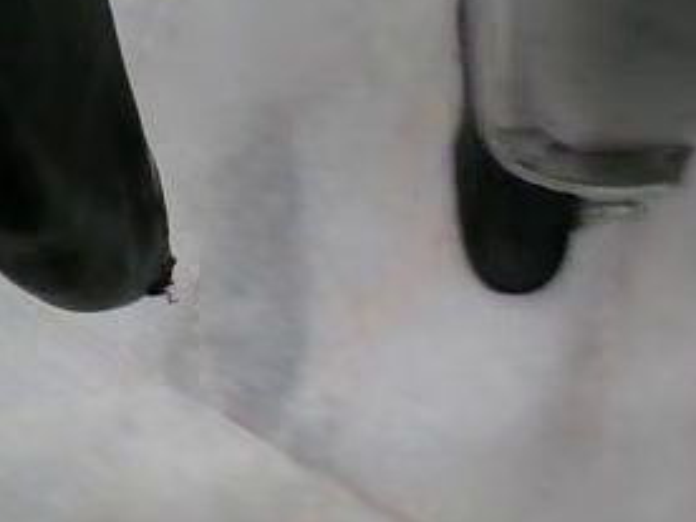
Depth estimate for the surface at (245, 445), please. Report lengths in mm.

621 millimeters.

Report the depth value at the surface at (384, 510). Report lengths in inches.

24.1 inches.

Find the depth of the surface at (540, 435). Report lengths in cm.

61.0 centimeters.

